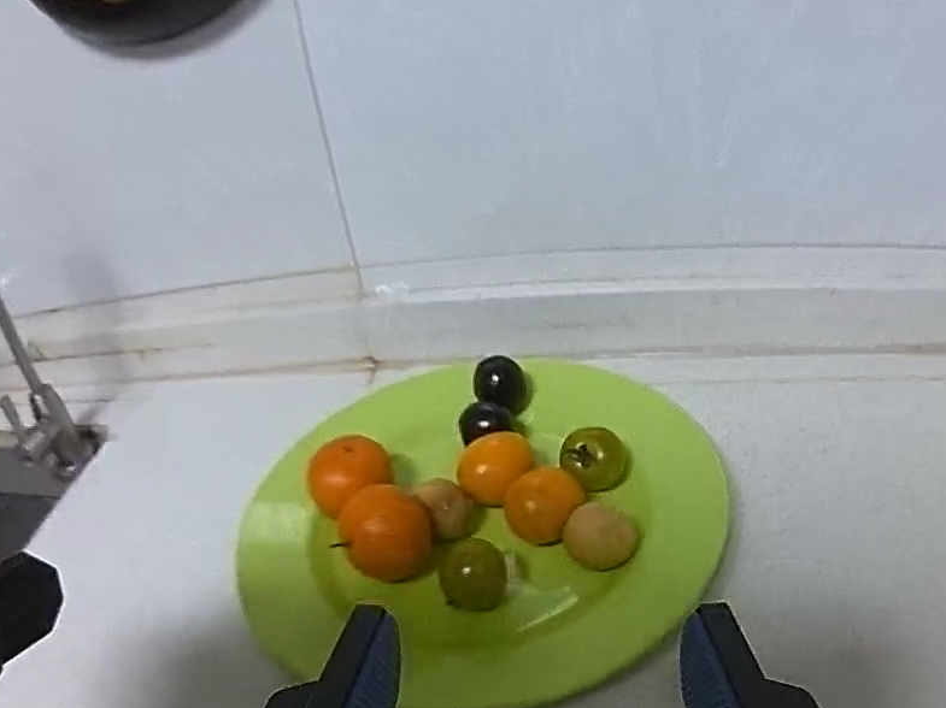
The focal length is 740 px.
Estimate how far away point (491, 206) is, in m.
0.402
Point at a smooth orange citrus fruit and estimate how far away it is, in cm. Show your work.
Pixel: (492, 460)
Endpoints: (467, 494), (519, 435)
Size in pixels = √((519 - 467)² + (494 - 435)²) = 79 px
Physical size ≈ 3.4 cm
Distance = focal length × physical size / size in pixels = 740 × 3.4 / 79 = 31.8 cm
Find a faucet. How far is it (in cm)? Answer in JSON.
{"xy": [57, 444], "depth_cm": 42.5}
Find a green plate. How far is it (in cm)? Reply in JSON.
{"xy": [565, 629], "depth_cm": 26.6}
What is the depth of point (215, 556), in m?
0.335
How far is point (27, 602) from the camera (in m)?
0.113
